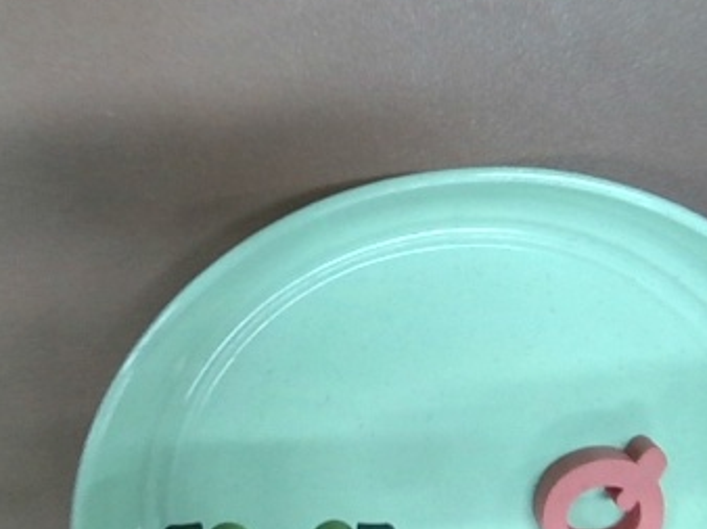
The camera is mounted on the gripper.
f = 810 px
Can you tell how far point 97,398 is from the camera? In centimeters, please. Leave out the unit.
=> 21.4
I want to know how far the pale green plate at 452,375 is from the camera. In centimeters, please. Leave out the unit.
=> 20.8
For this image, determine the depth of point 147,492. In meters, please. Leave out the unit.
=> 0.206
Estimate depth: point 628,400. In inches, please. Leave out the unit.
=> 8.2
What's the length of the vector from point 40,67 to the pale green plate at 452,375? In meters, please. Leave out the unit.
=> 0.128
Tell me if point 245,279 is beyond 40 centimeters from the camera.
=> No.
